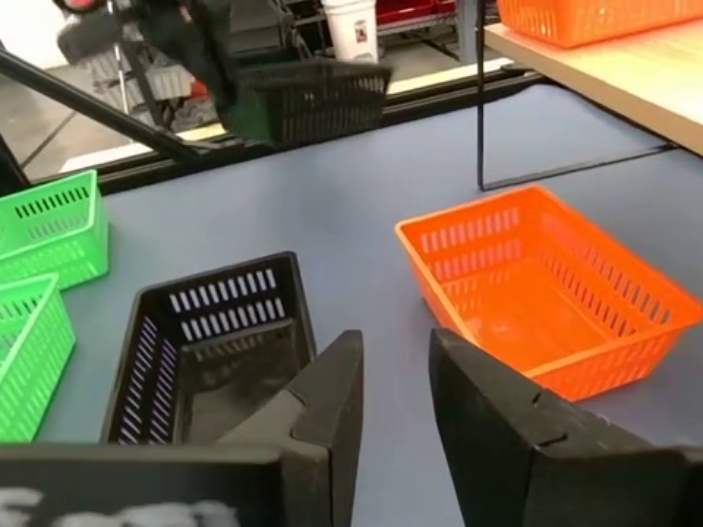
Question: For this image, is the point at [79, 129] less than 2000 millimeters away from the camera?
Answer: no

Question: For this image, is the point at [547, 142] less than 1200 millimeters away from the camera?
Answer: yes

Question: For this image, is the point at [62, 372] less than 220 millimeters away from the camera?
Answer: no

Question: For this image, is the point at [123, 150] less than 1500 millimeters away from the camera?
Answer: yes

